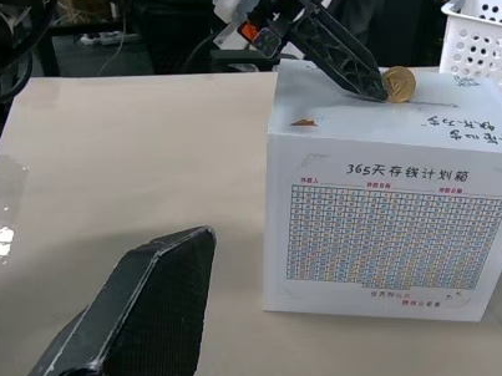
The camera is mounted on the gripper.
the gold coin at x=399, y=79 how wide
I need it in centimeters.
2.0 centimeters
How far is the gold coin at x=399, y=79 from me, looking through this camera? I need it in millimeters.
321 millimeters
